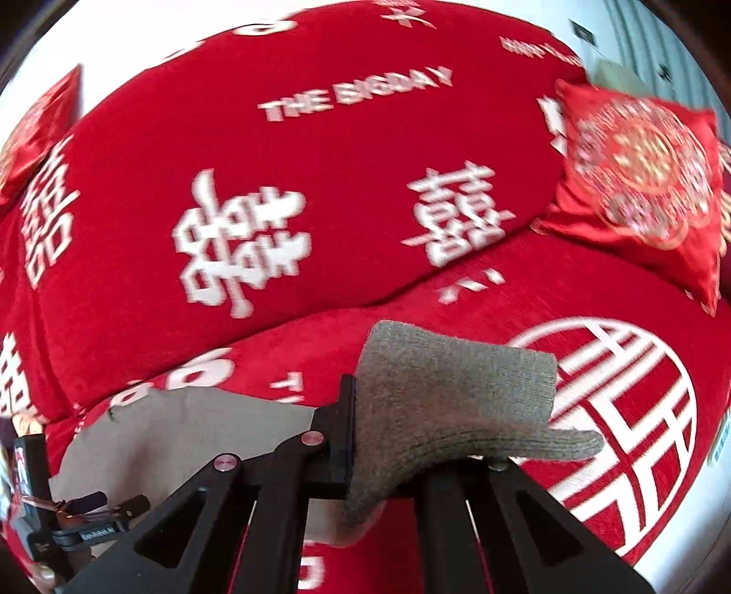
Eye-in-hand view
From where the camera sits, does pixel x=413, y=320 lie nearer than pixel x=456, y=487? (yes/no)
No
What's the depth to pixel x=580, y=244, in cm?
37.7
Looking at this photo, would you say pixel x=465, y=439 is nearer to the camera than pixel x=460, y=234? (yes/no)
Yes
